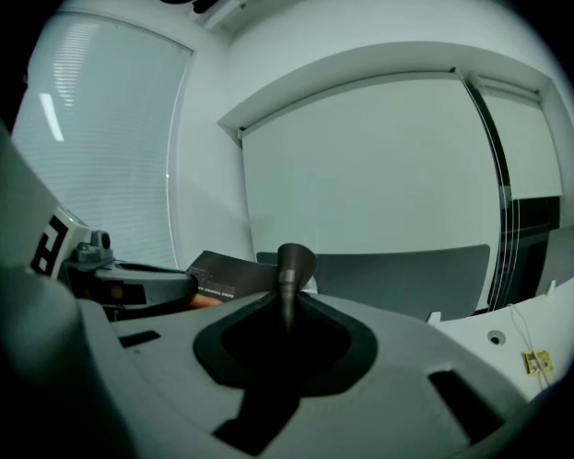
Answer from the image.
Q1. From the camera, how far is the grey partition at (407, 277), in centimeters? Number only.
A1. 29.8

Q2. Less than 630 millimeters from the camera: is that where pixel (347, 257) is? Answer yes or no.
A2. yes

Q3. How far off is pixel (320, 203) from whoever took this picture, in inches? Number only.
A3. 23.3

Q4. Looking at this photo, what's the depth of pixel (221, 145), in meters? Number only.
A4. 0.706

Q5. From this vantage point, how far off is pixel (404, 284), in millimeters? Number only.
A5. 305

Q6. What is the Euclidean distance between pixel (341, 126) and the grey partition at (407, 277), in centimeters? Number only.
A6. 61.7

